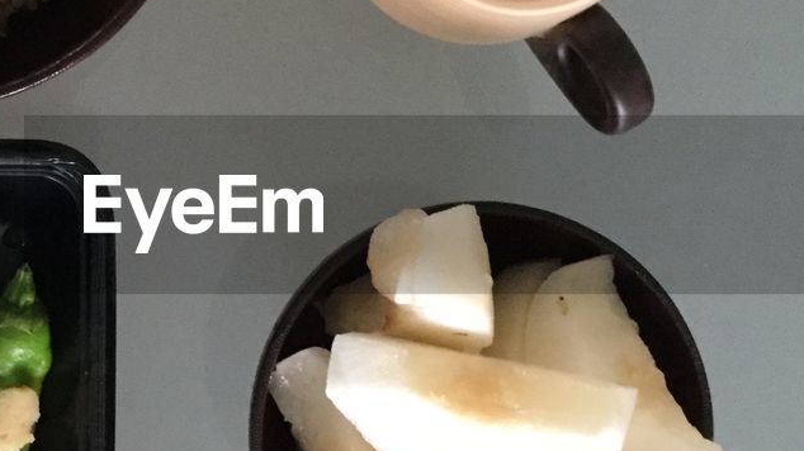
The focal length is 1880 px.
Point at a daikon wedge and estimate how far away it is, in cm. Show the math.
Position in the image: (474, 408)
Edge pixels: (329, 383), (624, 437)
Apparent size = √((624 − 329)² + (437 − 383)²) = 300 px
Physical size ≈ 6.5 cm
Depth = focal length × physical size / apparent size = 1880 × 6.5 / 300 = 40.7 cm
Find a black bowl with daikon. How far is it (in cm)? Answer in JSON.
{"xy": [490, 441], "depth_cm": 40.8}
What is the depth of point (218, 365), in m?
0.486
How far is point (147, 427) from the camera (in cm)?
48.5
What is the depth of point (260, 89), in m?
0.485
